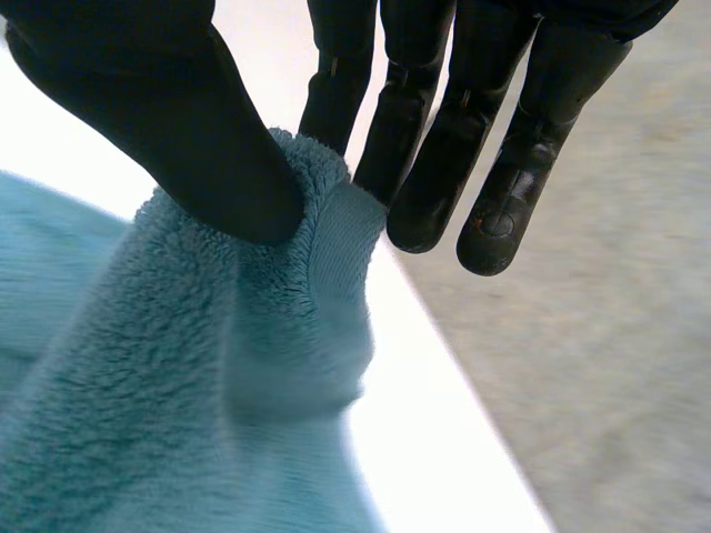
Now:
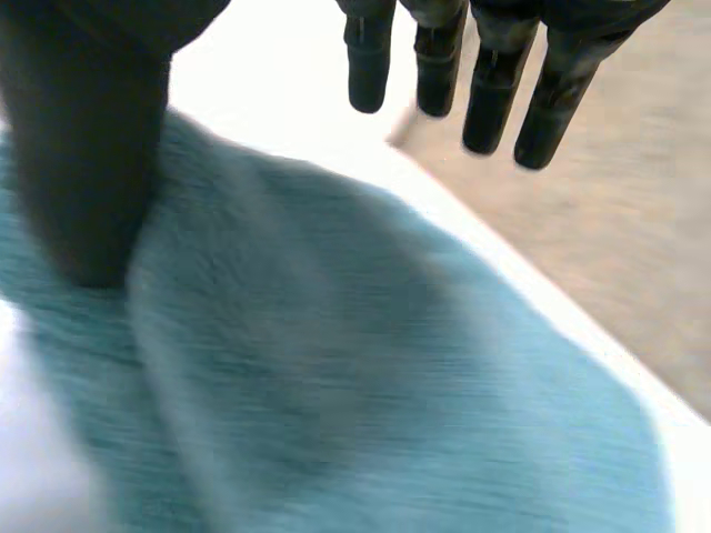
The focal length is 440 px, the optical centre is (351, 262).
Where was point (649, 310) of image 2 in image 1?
[435, 293]
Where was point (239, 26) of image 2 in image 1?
out of view
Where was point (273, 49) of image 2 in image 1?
out of view
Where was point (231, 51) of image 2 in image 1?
out of view
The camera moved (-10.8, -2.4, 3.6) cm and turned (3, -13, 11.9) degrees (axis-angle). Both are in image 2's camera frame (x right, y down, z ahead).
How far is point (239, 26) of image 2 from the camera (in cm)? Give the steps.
Same point in image 1: out of view, so can't triangulate
Estimated depth ≈ 60.3 cm
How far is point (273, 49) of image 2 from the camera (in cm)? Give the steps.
Same point in image 1: out of view, so can't triangulate
Estimated depth ≈ 64.5 cm
